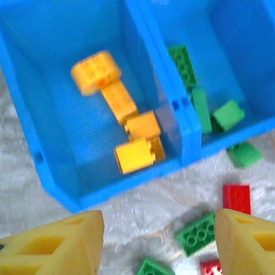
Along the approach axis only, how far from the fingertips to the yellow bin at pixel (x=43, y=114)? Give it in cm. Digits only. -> 17.5
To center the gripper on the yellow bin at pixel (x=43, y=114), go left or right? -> left
